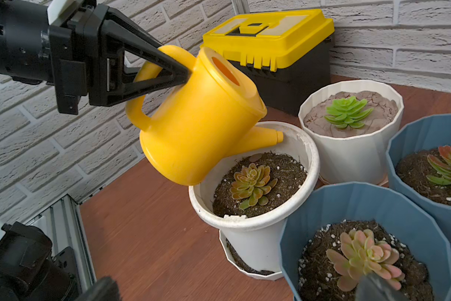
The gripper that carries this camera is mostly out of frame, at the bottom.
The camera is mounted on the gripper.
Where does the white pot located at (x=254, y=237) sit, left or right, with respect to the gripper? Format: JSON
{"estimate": "right"}

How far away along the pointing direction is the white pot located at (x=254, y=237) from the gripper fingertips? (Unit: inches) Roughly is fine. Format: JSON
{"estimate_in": 6}

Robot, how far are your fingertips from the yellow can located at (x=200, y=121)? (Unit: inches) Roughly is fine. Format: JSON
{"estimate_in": 7}

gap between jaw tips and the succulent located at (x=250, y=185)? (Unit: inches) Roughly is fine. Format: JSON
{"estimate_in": 9}

